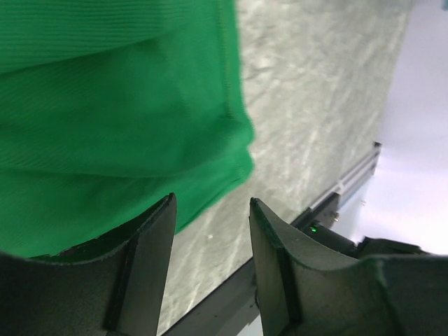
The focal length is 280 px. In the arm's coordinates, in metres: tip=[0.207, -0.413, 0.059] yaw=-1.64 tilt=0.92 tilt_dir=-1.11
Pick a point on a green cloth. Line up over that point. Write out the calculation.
Green cloth: at (123, 113)
Where the gripper would land: (169, 179)
Gap right in the image ≈ -0.023 m
Gap up in the image ≈ 0.047 m
Image right, in the arm's axes = (cos(yaw), sin(yaw)) = (cos(-1.64), sin(-1.64)) = (-0.069, -0.998)
Image up, in the arm's axes = (-sin(yaw), cos(yaw)) = (0.998, -0.069)
Move = gap right × image right + gap up × image up = -0.023 × (-0.069, -0.998) + 0.047 × (0.998, -0.069) = (0.048, 0.020) m
New position = tip + move = (0.207, -0.413) + (0.048, 0.020) = (0.255, -0.393) m
Distance to move = √(0.048² + 0.020²) = 0.052 m
Lined up to begin with (within 0.02 m)? 0.052 ≥ 0.02, so no
